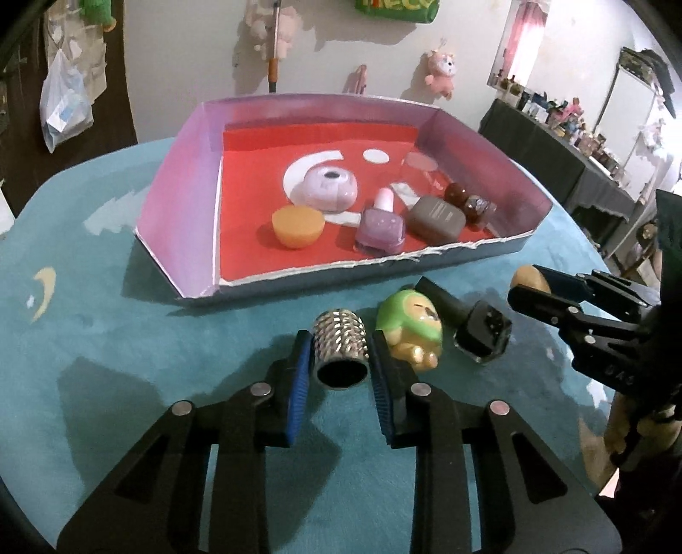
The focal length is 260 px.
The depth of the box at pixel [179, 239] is 142 millimetres.
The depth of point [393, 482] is 103 millimetres.
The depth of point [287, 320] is 155 millimetres.
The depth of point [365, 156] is 292 millimetres.
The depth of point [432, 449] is 49 millimetres.
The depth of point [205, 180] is 212 millimetres.
